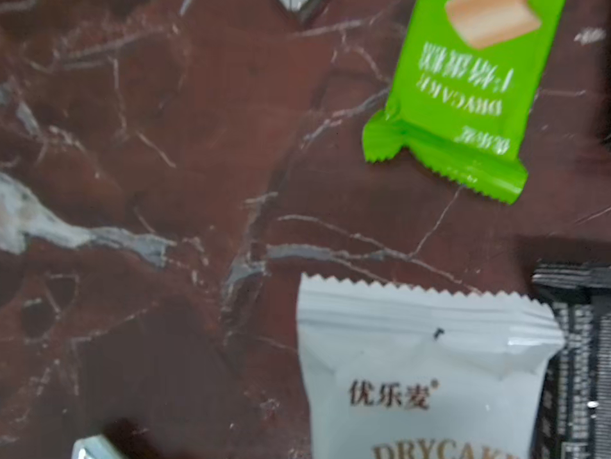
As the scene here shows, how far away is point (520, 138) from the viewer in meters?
0.12

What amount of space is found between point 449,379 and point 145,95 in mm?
136

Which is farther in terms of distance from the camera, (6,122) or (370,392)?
(6,122)

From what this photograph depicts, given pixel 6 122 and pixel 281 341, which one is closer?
pixel 281 341

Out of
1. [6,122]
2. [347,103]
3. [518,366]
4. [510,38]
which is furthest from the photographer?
[6,122]

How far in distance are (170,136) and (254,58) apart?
0.04 metres

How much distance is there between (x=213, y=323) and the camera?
0.15 metres

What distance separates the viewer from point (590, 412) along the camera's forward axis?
110 mm

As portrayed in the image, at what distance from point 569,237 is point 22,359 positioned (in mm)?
187

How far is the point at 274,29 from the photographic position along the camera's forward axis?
0.16m

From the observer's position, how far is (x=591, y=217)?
0.13 m

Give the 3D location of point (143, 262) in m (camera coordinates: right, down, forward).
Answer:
(-0.051, 0.011, 0.161)

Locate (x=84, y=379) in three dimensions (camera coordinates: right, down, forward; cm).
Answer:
(-7.0, 4.7, 16.3)

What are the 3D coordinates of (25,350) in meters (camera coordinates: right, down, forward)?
(-0.089, 0.038, 0.168)

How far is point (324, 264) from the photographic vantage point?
0.15 meters

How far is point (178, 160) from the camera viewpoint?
16.1cm

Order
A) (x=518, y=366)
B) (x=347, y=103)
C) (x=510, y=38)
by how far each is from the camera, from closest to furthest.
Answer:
(x=518, y=366)
(x=510, y=38)
(x=347, y=103)

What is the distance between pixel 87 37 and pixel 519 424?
17.4 centimetres

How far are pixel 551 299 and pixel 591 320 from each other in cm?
1.3

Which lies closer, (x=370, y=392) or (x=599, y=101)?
(x=370, y=392)

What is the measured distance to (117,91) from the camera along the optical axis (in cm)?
16.7

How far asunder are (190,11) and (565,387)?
0.549 feet

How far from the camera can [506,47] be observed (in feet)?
0.41
